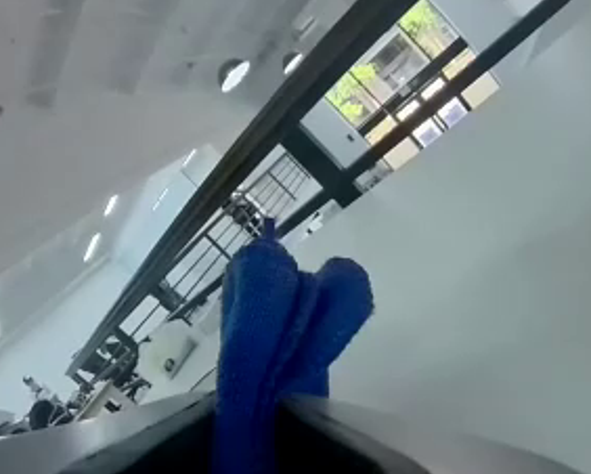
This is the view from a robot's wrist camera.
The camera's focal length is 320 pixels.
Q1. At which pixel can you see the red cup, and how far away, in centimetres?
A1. Not in view

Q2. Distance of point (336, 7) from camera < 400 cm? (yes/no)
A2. No

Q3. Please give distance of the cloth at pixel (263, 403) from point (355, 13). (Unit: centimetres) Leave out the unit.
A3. 69

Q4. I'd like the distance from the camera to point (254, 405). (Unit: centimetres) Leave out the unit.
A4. 9

